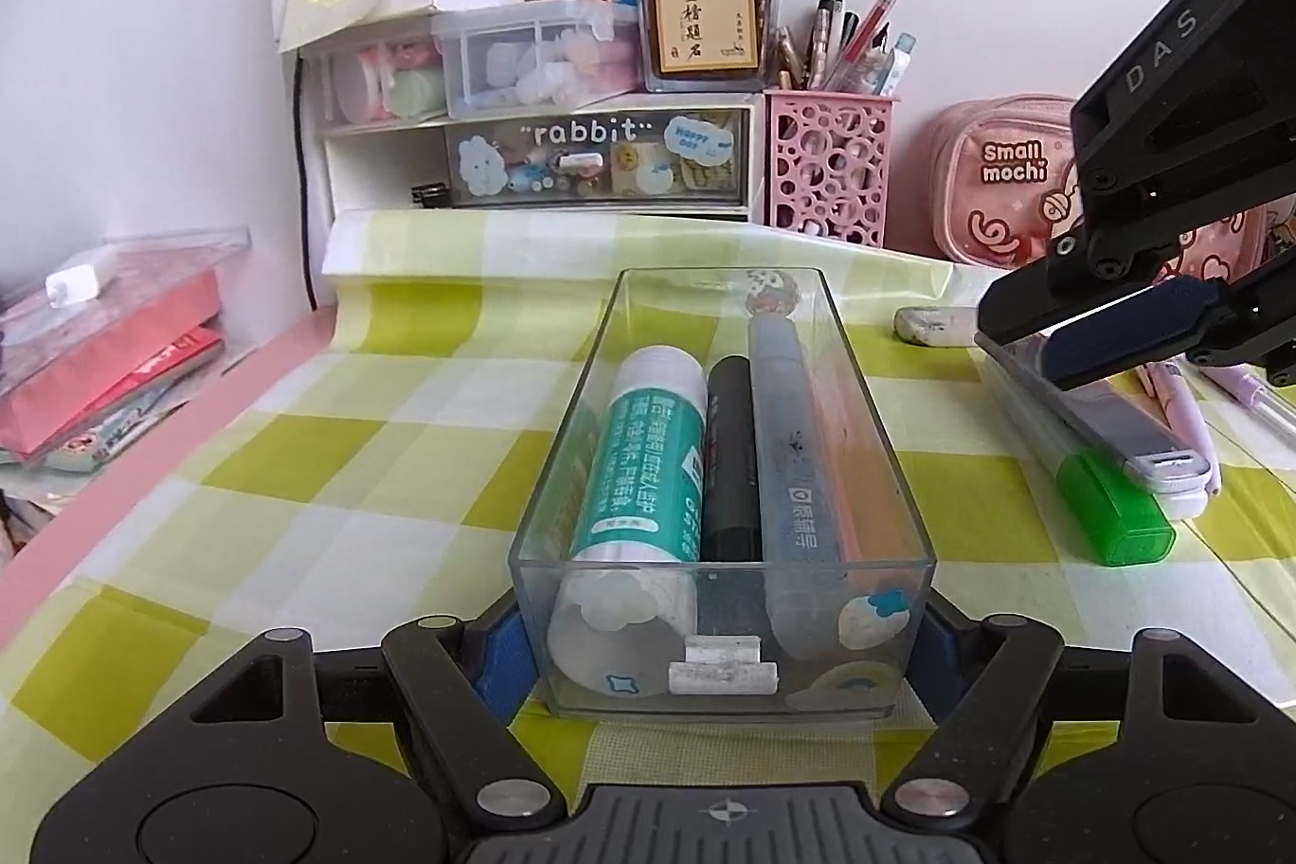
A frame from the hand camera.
**Question:** how far between the white-capped teal glue stick located at (641, 514) and the case located at (831, 617)
Give it in cm. Round it. Number only.
**Answer:** 4

**Question:** Of the white-capped teal glue stick located at (641, 514) and the case located at (831, 617), which lies nearer to the camera?
**Answer:** case

**Question:** Is the white-capped teal glue stick located at (641, 514)'s width bigger than 5 centimeters? Write 1 for yes and 0 for no.
**Answer:** 0

